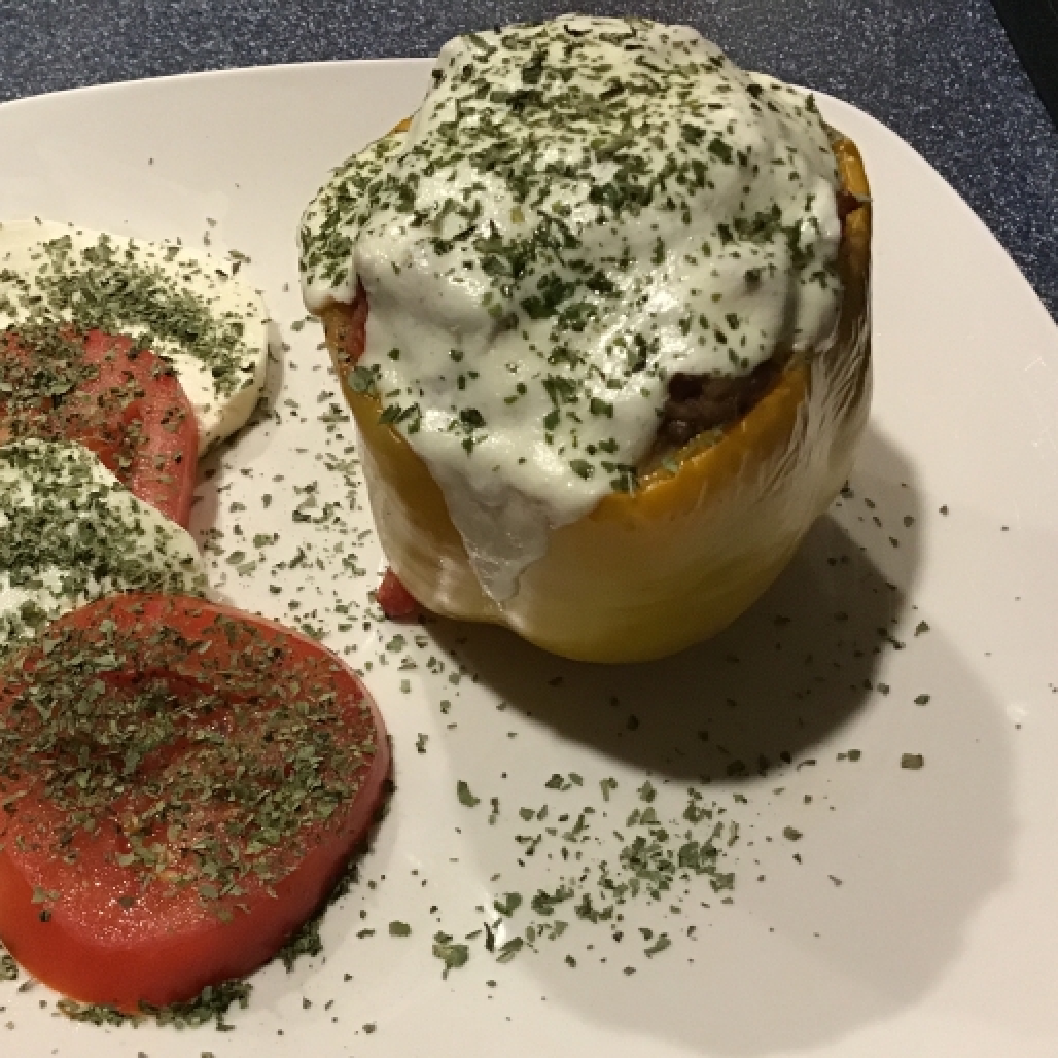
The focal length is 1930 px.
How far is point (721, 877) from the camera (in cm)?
32.5
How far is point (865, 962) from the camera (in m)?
0.312
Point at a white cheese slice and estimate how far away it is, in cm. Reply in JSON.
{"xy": [108, 301], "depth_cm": 38.4}
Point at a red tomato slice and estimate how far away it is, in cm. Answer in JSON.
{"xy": [165, 793], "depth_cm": 31.9}
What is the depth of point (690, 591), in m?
0.322
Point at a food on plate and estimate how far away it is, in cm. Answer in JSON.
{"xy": [597, 332], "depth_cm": 29.4}
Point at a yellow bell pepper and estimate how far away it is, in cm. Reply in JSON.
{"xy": [672, 509], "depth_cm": 29.9}
